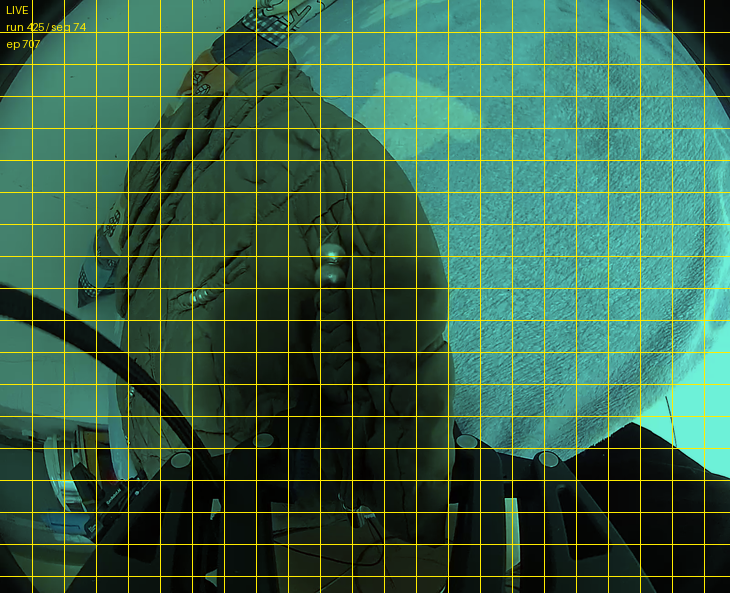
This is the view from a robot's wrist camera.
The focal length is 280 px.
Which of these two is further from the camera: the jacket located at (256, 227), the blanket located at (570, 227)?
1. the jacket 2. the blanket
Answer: 1. the jacket
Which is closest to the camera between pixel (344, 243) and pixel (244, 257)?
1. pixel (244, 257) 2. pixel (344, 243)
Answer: 2. pixel (344, 243)
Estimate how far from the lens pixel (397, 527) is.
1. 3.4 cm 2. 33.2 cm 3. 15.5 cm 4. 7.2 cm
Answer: 4. 7.2 cm
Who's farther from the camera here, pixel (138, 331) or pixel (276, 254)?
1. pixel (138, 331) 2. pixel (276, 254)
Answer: 1. pixel (138, 331)
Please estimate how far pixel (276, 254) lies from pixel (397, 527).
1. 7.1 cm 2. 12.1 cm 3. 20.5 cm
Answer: 2. 12.1 cm
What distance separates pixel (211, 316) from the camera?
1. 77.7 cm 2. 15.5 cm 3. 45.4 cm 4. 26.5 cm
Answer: 2. 15.5 cm
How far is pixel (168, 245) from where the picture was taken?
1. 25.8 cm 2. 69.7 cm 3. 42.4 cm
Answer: 1. 25.8 cm
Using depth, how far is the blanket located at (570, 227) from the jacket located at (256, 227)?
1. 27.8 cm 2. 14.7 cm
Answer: 2. 14.7 cm
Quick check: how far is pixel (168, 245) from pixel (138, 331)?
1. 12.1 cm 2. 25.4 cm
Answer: 1. 12.1 cm
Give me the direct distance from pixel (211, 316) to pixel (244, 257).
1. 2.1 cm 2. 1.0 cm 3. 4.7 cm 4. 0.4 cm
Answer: 3. 4.7 cm
